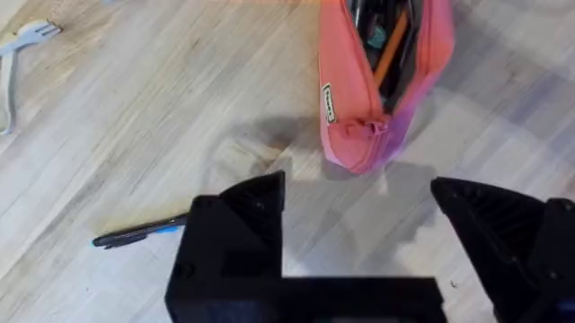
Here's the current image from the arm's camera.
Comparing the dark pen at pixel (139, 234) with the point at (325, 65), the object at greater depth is the dark pen at pixel (139, 234).
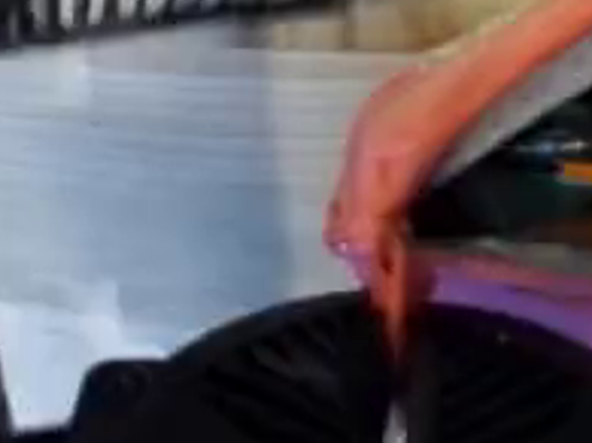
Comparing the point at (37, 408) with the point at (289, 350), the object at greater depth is the point at (37, 408).
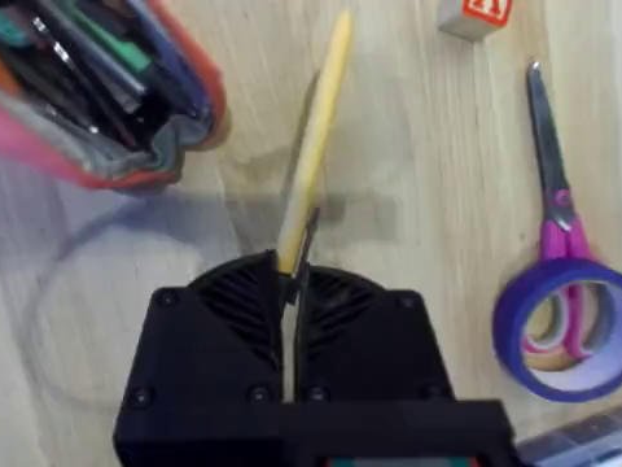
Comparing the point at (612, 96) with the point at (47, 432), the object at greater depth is the point at (612, 96).
